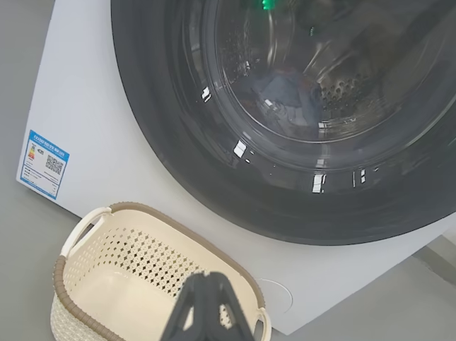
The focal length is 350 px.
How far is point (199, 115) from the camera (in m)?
0.41
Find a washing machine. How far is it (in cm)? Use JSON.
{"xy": [206, 90], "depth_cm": 41.9}
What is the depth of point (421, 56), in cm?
37.9
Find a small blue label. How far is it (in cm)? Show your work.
Location: (45, 159)
Edges: (22, 158), (63, 171)
Span in pixels = sqrt((63 - 22)**2 + (171 - 158)**2) = 43 px
Actual span ~ 7.0 cm
Depth = focal length * actual span / span in pixels = 350 * 7.0 / 43 = 57.0 cm
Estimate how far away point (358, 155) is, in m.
0.44
